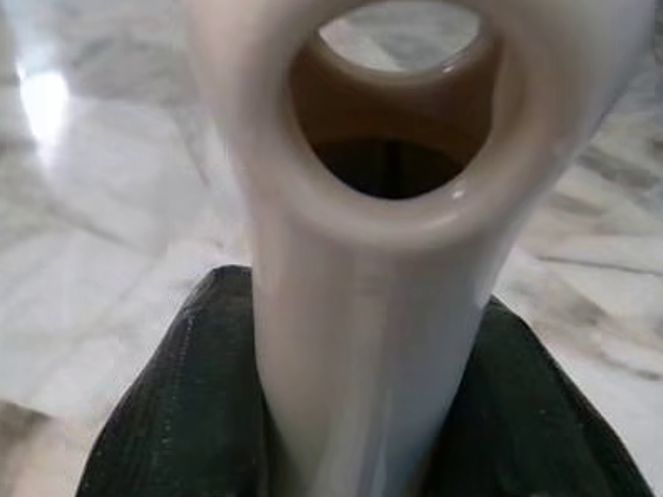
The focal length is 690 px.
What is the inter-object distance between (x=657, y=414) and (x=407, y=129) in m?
1.031

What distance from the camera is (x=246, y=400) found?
0.220ft

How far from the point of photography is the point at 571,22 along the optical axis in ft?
0.204

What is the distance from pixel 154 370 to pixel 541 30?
0.168ft

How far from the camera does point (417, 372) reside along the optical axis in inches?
2.47

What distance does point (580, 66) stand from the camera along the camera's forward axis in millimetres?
64

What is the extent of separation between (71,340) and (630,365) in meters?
0.824

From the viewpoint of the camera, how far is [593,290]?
1143 millimetres

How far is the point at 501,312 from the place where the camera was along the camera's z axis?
8.1 cm

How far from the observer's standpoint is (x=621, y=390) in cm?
99.3

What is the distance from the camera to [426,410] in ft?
0.221

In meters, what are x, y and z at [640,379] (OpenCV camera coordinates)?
(0.442, 0.187, 1.010)

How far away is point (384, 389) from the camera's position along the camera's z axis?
0.063 metres

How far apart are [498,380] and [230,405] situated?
1.08 inches

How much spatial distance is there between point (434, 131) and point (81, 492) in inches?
1.87

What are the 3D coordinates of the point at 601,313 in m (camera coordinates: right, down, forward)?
(0.424, 0.102, 1.104)

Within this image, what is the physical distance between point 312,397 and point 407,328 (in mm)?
12

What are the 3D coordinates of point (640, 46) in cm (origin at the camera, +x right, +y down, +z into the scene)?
(3.0, -2.0, 6.9)
